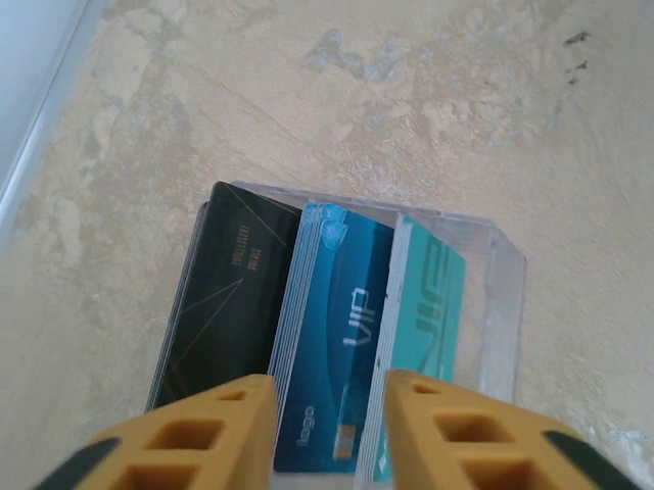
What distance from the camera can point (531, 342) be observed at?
168 mm

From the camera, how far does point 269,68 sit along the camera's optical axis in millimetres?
247

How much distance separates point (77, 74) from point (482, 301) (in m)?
0.321

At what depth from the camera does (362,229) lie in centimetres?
14.7

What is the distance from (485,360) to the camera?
17.0cm

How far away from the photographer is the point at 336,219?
0.144 meters

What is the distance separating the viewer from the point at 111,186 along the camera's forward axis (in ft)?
0.843

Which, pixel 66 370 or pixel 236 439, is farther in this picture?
pixel 66 370

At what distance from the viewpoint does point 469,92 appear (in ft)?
0.678

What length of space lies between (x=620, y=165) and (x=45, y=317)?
32.3 cm

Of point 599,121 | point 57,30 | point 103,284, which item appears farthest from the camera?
point 57,30

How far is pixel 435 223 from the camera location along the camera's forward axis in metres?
0.193

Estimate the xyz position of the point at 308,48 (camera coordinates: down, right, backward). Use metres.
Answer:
(-0.119, -0.009, -0.243)

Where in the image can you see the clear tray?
[506,296]

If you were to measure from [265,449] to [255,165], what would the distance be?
0.177 metres

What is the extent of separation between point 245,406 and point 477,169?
0.540 feet

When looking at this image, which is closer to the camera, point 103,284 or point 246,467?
point 246,467

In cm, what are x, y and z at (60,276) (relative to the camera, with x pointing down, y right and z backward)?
(2.1, -16.5, -24.9)
